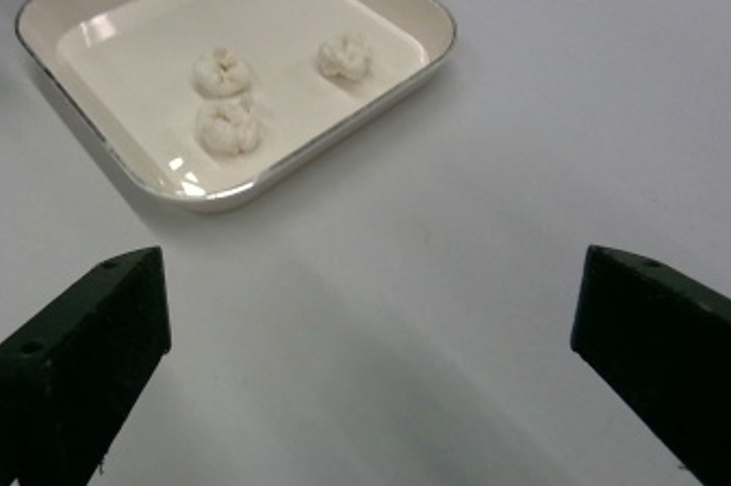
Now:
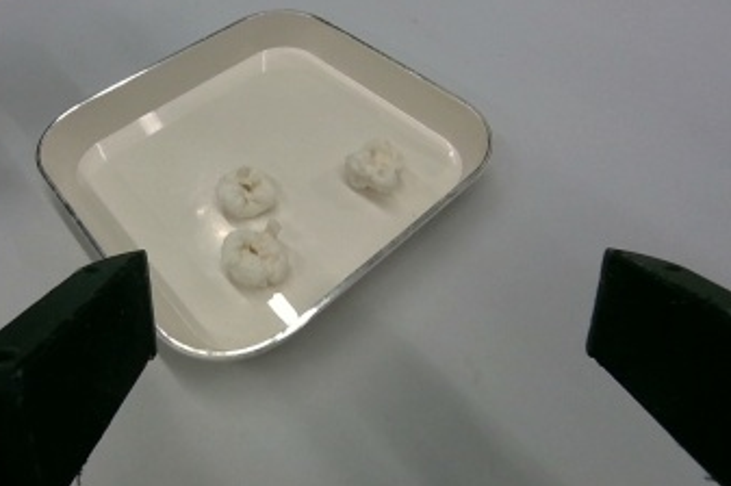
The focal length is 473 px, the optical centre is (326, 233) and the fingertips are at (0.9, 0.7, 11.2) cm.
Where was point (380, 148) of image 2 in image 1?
[352, 38]
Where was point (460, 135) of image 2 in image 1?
[426, 31]
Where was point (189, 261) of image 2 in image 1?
[166, 132]
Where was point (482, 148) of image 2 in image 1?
[446, 42]
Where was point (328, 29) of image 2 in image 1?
out of view
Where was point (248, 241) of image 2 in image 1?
[221, 111]
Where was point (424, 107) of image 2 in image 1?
[394, 5]
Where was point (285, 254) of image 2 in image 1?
[256, 127]
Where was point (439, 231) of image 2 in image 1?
[401, 115]
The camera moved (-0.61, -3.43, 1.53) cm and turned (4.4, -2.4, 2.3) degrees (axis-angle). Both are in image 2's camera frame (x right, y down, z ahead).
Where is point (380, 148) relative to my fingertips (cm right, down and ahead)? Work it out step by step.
Same point in image 1: (352, 38)
Lens distortion: small
With the camera's turn undone = (352, 38) rotated by (-4.4, 2.4, -2.3) degrees = (364, 78)
Disparity in y = 78 - 148 = -70 px
Pixels from centre = 78 - 233 = -155 px
Depth = (focal length × move down - pixels from centre × move ahead) / disparity = (473 × (-3.43) - (-155) × 1.53) / (-70) = (-1622.39 - (-237.15)) / (-70) = -1385.24 / (-70) = 19.8 cm
Right of the camera = (x - centre x) × depth / focal length = (380 - 326) × 19.8 / 473 = 2.3 cm
Down from the camera = (y - centre y) × depth / focal length = (148 - 233) × 19.8 / 473 = -3.6 cm
From the fingertips = (right, down, depth) - fingertips = (2.3, -3.6, 19.8) - (0.9, 0.7, 11.2) = (1.4, -4.3, 8.6) cm
Between the fingers? no
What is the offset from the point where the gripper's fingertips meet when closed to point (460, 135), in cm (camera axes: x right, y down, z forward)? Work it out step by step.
Same point in image 1: (426, 31)
Lens distortion: small
With the camera's turn undone = (426, 31) rotated by (-4.4, 2.4, -2.3) degrees = (436, 67)
Disparity in y = 67 - 135 = -68 px
Pixels from centre = 67 - 233 = -166 px
Depth = (focal length × move down - pixels from centre × move ahead) / disparity = (473 × (-3.43) - (-166) × 1.53) / (-68) = (-1622.39 - (-253.98)) / (-68) = -1368.41 / (-68) = 20.1 cm
Right of the camera = (x - centre x) × depth / focal length = (460 - 326) × 20.1 / 473 = 5.7 cm
Down from the camera = (y - centre y) × depth / focal length = (135 - 233) × 20.1 / 473 = -4.2 cm
From the fingertips = (right, down, depth) - fingertips = (5.7, -4.2, 20.1) - (0.9, 0.7, 11.2) = (4.8, -4.9, 8.9) cm
Between the fingers? no
